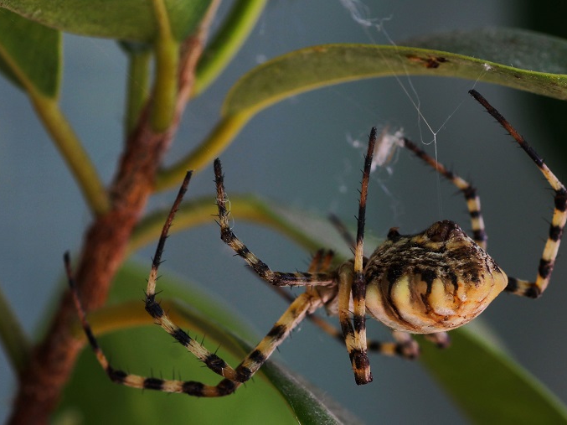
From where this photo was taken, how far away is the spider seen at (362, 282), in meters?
0.099 m or so.
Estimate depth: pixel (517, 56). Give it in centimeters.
8.3 cm, roughly.
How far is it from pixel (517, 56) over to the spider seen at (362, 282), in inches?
approx 1.1 in
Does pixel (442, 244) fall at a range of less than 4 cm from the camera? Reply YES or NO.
NO
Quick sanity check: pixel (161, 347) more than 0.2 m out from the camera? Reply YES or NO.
NO
